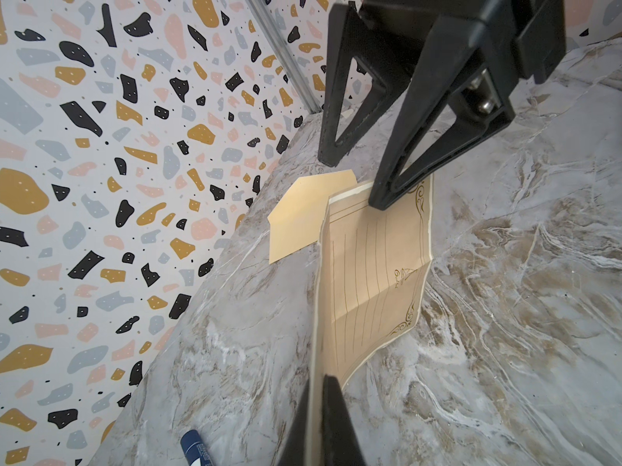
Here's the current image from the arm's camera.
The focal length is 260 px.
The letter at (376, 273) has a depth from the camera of 8.4 inches.
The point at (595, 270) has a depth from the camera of 9.9 inches.
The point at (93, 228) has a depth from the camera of 19.9 inches.
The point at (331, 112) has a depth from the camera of 6.4 inches.
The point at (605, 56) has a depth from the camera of 15.1 inches.
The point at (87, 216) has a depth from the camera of 19.6 inches.
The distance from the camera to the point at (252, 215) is 26.7 inches.
